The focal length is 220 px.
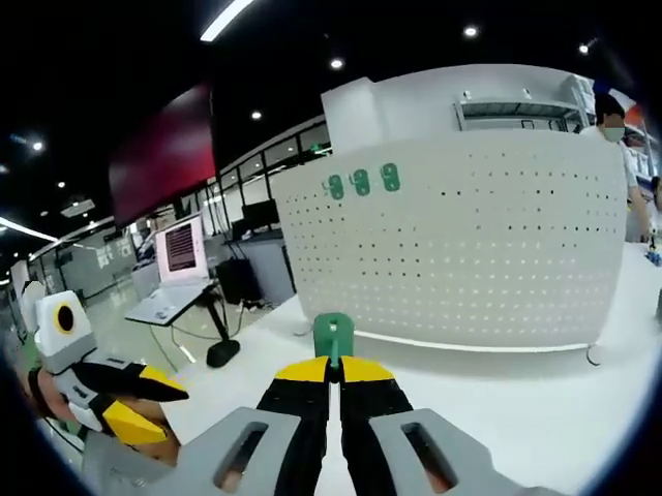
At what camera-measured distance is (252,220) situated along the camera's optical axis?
277.5 cm

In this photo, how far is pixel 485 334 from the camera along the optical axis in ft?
0.994

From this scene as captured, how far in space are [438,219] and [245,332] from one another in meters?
0.544

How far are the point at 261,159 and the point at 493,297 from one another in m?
4.951

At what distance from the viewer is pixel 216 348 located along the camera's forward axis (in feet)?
1.406

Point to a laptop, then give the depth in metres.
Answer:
(176, 259), 0.676 metres

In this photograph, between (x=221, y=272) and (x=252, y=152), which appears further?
(x=252, y=152)

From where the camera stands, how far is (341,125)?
2.472 metres

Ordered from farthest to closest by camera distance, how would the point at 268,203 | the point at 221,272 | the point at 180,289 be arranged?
the point at 268,203
the point at 221,272
the point at 180,289

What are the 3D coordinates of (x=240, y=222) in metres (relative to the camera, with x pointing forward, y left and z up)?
(2.706, 1.255, 0.440)

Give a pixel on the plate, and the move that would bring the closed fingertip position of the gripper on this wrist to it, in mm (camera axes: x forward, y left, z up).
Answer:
[465,248], offset (161, -187, 66)

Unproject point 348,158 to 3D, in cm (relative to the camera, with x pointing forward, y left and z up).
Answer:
(34.5, -2.3, 16.5)

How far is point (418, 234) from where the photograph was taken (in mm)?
326

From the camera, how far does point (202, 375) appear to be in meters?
0.372

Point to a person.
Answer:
(610, 111)

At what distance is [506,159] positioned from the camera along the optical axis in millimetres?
211

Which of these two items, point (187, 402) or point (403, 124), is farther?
point (403, 124)

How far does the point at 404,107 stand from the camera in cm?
219.3

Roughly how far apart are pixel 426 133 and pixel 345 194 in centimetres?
251.8

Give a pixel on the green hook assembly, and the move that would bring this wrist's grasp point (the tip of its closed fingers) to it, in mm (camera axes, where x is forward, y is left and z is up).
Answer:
(333, 334), offset (0, 12, 7)

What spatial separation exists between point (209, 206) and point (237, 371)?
254.57 inches
